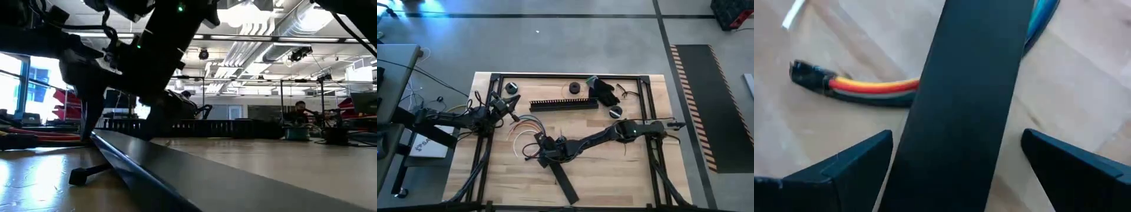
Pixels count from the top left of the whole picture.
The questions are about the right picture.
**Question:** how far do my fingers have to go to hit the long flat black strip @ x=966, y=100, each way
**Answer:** 0.002 m right, 0.025 m up and 0.005 m back, relative to the hand.

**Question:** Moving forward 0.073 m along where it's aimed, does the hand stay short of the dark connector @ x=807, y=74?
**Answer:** no

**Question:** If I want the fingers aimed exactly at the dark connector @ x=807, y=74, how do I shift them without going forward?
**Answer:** Shift 0.105 m left and 0.031 m up.

